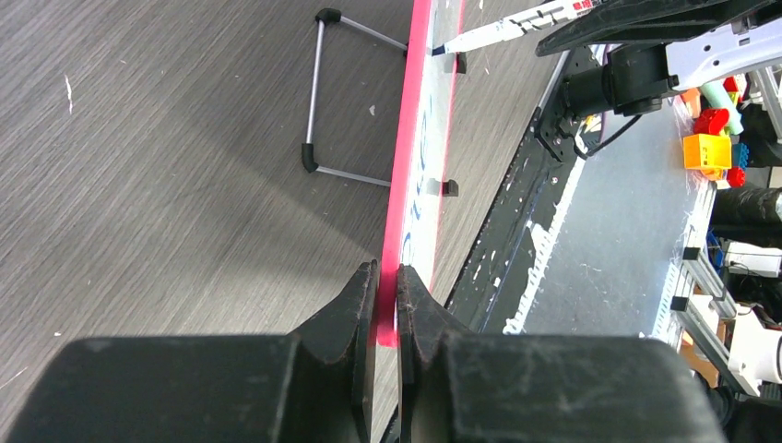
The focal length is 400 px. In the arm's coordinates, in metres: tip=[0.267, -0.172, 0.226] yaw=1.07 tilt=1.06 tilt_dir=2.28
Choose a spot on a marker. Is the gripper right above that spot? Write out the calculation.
Marker: pixel (487, 37)
Where the gripper would land: (247, 263)
Error right in the picture ≈ 0.052 m
Error up in the picture ≈ 0.106 m
Picture right, in the arm's axes = (cos(yaw), sin(yaw)) = (cos(1.07), sin(1.07)) = (0.480, 0.877)
Picture up, in the arm's axes = (-sin(yaw), cos(yaw)) = (-0.877, 0.480)
Move = error right · picture right + error up · picture up = 0.052 · (0.480, 0.877) + 0.106 · (-0.877, 0.480) = (-0.068, 0.096) m
Target = tip + move = (0.267, -0.172) + (-0.068, 0.096) = (0.199, -0.076) m
Length of the move = √((-0.068)² + 0.096²) = 0.118 m
Lined up (within 0.02 m)? 0.118 ≥ 0.02, so no
